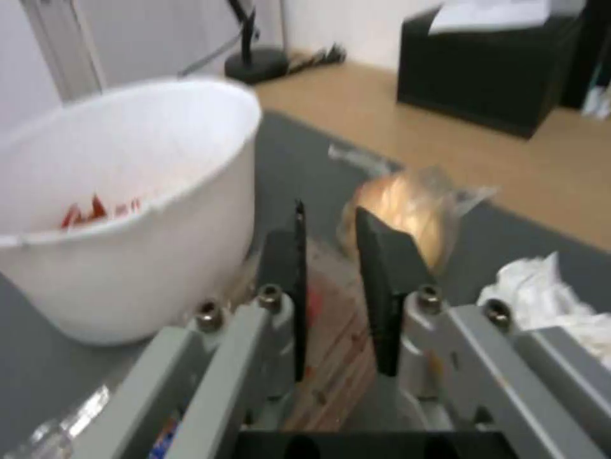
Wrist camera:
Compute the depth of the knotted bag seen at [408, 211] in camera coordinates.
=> 235 mm
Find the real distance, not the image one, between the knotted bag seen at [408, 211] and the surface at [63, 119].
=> 339 mm
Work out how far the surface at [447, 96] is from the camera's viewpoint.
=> 447 mm
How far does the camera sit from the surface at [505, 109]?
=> 401 mm
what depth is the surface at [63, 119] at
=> 311 mm
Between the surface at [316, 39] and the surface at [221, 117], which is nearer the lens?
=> the surface at [221, 117]
